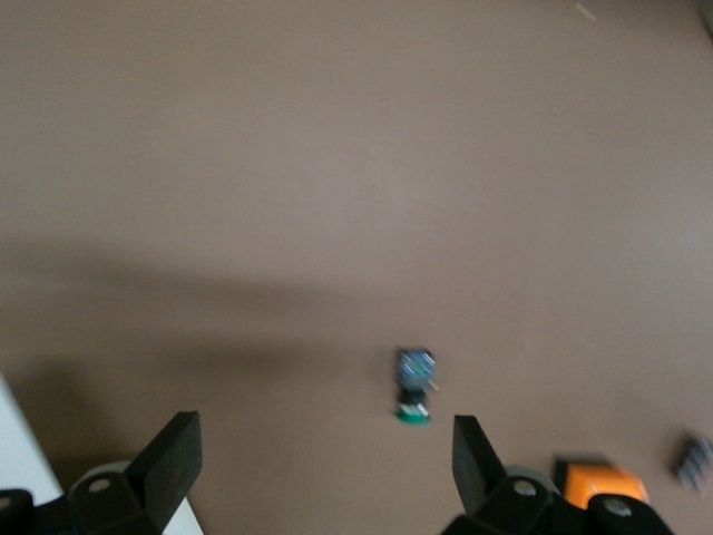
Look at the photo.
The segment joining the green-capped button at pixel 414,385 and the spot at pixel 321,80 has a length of 13.2 in.
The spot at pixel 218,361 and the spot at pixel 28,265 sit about 8.1 in from each other.
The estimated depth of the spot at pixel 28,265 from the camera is 16.4 in.
